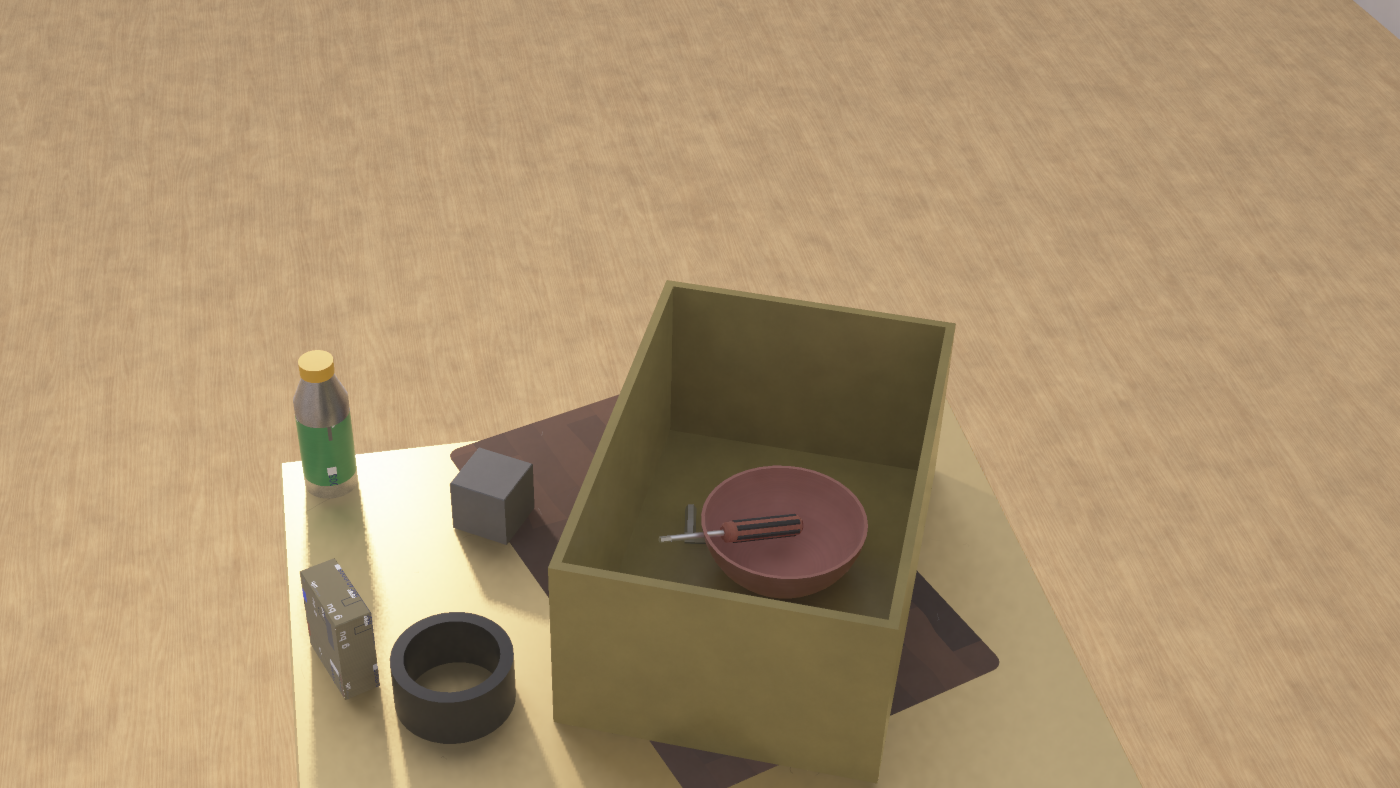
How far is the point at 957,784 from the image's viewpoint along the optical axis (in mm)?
1415

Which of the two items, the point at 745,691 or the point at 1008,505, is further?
the point at 1008,505

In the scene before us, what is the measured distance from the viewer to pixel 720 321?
164.3cm

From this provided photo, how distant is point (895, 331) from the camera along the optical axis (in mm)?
1608

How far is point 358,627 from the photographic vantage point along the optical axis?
56.16 inches

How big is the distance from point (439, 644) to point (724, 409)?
14.71 inches

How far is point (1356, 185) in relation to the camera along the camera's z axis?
3.700m

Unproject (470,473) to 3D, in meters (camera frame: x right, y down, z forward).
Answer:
(-0.201, 0.070, 1.602)

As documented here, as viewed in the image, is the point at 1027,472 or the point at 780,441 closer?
the point at 780,441

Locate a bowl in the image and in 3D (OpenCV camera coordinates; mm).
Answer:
[786, 556], at (76, 142, 1598)

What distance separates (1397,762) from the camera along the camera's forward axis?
2523mm

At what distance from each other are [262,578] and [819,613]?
63.45 inches

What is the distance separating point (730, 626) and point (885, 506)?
35.5 centimetres

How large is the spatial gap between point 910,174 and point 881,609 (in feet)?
7.340

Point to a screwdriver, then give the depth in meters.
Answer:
(749, 529), 1.564 meters

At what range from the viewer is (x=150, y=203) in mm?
3530

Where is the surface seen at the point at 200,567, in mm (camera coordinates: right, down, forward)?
(-754, 262, 2758)

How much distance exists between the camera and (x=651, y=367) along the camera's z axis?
5.208 feet

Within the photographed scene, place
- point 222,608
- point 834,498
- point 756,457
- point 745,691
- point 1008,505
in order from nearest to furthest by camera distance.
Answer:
point 745,691, point 834,498, point 756,457, point 222,608, point 1008,505
